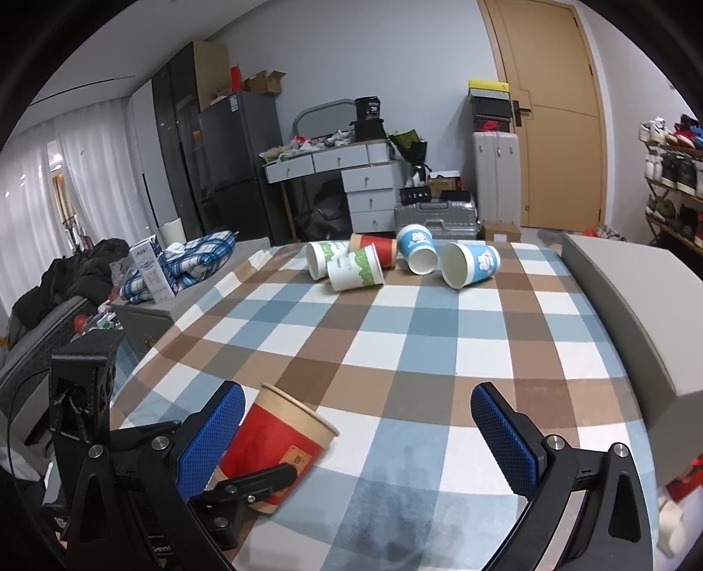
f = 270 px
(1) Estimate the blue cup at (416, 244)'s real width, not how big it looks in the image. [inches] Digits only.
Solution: 2.3
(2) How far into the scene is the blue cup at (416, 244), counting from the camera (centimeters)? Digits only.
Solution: 44.8
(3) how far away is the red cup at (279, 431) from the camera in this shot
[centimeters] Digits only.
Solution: 15.6
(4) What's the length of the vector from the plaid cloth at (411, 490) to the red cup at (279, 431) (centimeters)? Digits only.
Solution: 11.0
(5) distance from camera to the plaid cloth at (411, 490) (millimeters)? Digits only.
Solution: 169
